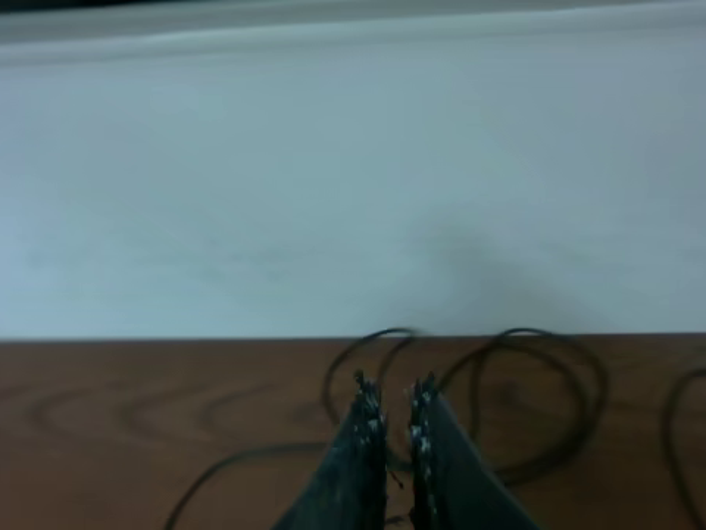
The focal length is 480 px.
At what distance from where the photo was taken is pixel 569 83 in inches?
13.87

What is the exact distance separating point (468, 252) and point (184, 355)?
1.229 feet

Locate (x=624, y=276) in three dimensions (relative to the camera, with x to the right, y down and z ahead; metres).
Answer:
(0.285, 0.012, 0.481)

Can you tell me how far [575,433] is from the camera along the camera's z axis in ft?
1.562

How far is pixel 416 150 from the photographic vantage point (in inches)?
16.00

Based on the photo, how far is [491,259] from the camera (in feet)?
1.587

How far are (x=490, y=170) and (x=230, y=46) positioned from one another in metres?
0.233

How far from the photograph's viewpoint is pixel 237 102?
394 mm

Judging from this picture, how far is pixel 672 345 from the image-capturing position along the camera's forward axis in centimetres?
53.6

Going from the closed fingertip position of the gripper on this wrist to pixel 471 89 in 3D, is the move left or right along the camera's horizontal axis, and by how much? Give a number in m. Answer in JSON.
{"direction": "right", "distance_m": 0.087}

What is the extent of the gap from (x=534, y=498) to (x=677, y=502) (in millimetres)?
129

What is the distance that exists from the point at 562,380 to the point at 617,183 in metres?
0.232

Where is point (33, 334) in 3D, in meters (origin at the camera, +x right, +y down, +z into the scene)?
(-0.422, 0.093, 0.655)

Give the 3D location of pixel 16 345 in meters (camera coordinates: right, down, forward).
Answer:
(-0.444, 0.106, 0.657)

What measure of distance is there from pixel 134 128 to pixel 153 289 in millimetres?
209

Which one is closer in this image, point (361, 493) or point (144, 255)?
point (361, 493)

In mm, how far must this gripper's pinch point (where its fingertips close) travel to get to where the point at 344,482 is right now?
30

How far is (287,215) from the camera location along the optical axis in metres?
0.470

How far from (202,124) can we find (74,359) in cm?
39.3

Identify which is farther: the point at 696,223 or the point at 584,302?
the point at 584,302

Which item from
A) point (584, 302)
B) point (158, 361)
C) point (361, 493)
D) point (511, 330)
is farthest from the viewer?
point (158, 361)

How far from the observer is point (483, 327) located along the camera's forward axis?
0.556 meters

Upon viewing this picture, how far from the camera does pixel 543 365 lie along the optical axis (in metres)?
0.538

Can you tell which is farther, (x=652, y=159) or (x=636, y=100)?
(x=652, y=159)

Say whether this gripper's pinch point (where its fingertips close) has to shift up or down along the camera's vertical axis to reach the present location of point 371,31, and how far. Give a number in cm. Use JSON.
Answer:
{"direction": "up", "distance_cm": 20.5}

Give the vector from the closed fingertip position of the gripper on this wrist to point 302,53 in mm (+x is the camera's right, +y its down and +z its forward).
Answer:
(-43, -194, 267)

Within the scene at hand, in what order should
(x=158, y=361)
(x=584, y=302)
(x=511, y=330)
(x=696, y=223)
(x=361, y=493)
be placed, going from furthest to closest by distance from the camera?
1. (x=158, y=361)
2. (x=511, y=330)
3. (x=584, y=302)
4. (x=696, y=223)
5. (x=361, y=493)
